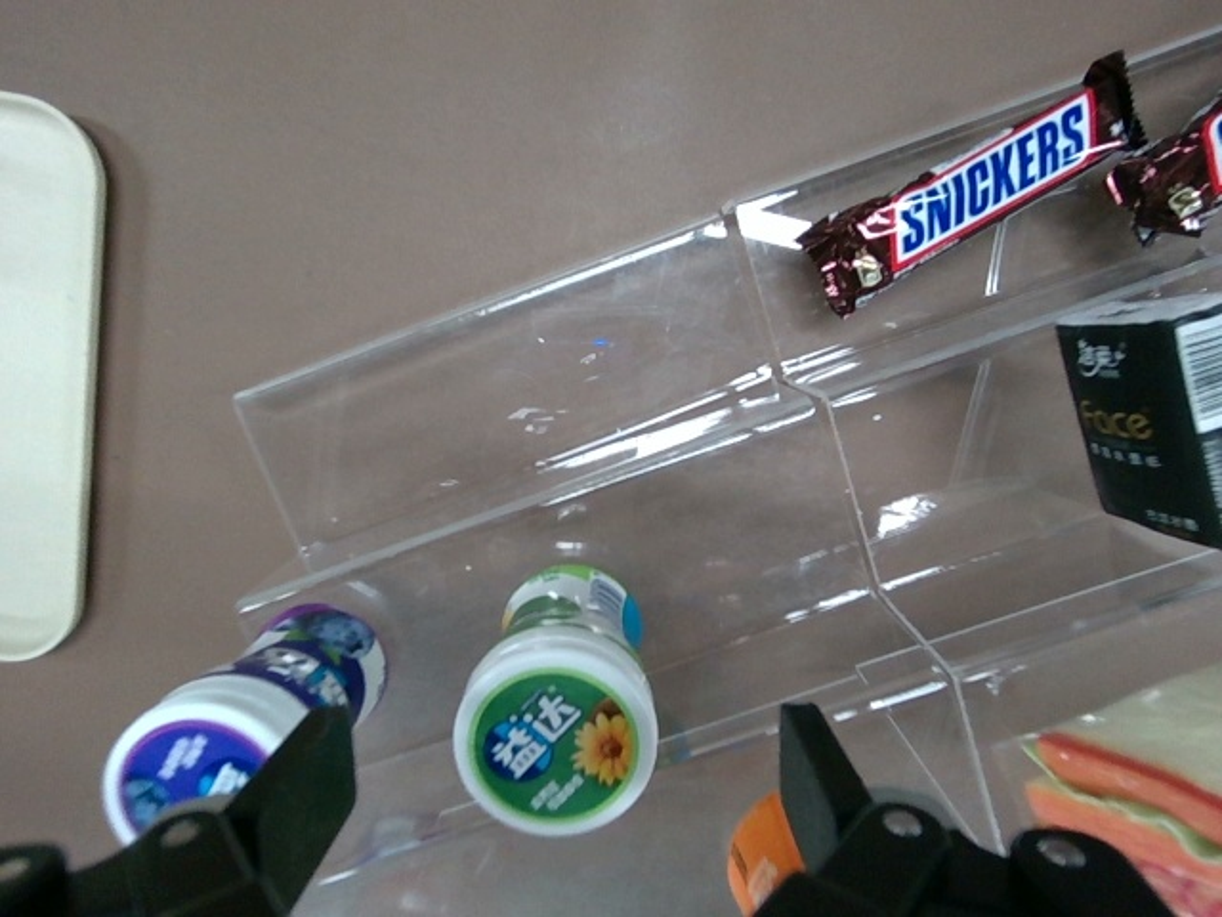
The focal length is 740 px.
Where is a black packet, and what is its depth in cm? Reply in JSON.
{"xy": [1142, 362], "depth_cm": 21.8}
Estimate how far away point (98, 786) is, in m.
0.383
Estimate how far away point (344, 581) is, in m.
0.364
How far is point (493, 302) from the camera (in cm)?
34.9
